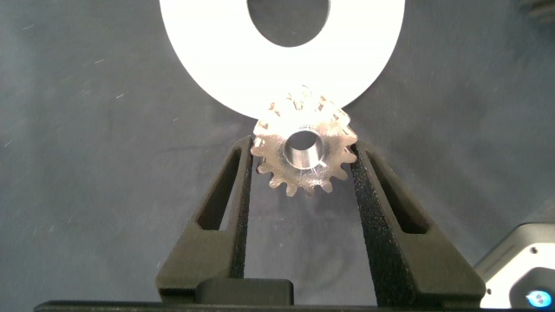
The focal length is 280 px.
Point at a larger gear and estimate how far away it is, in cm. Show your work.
Position in the image: (303, 167)
Endpoints: (264, 116), (346, 178)
Size in the image = √((346 - 264)² + (178 - 116)²) = 103 px
Physical size ≈ 4.1 cm
Distance from the camera = focal length · physical size / size in the image = 280 · 4.1 / 103 = 11.1 cm
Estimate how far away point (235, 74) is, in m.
0.167
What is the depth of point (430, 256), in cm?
7.0
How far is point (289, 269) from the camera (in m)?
0.208
